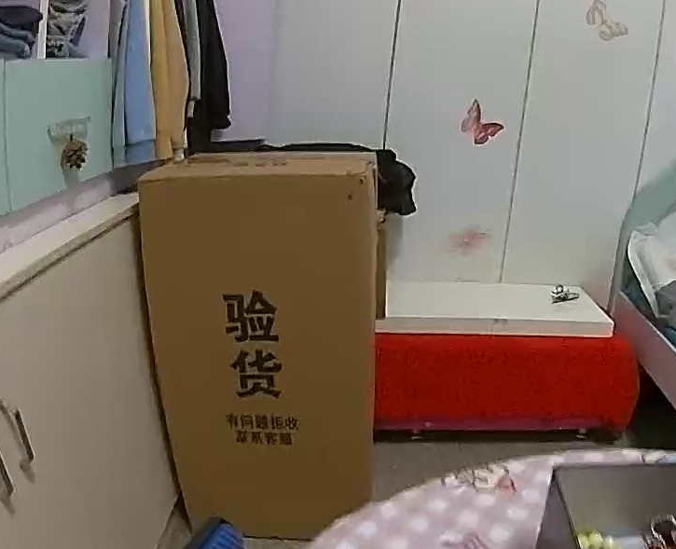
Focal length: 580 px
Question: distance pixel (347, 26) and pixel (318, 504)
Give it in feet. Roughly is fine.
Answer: about 4 ft

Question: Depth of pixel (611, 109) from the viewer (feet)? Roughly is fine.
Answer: about 5 ft

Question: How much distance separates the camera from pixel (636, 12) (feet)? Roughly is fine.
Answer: about 5 ft

